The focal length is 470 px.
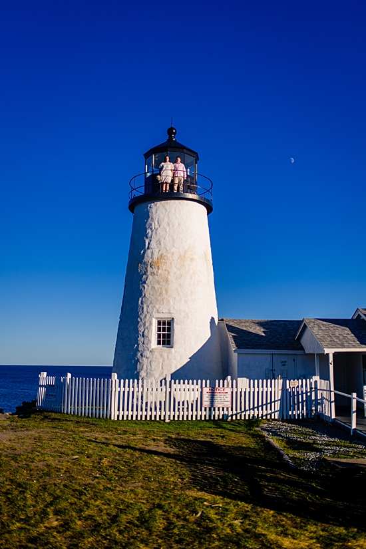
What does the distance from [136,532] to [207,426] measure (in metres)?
8.53

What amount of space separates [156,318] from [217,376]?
340 centimetres

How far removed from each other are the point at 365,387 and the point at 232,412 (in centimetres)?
421

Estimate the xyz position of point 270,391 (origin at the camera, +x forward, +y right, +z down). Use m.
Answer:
(15.09, 2.84, 3.80)

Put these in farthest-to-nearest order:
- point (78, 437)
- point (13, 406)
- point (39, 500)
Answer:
point (13, 406), point (78, 437), point (39, 500)

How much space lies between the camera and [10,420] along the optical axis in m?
14.6

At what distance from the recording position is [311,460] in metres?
9.27

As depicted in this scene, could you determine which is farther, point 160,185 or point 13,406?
point 13,406

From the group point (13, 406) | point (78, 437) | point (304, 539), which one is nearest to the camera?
point (304, 539)

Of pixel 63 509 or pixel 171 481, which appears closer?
pixel 63 509

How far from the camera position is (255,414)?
15.1m

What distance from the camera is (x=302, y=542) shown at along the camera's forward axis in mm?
5230

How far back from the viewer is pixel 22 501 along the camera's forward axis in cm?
645

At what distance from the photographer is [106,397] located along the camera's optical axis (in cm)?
1494

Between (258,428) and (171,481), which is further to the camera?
(258,428)

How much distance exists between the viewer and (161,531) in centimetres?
548

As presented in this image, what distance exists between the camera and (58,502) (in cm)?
643

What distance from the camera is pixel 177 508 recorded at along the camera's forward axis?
20.5 feet

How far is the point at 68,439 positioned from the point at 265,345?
891cm

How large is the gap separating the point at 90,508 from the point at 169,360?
36.6ft

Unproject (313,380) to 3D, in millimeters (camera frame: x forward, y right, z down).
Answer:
(15359, 4313, 3512)

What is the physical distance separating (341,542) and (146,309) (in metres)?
13.0

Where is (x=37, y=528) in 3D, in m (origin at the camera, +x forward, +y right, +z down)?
(5.52, -1.72, 3.01)
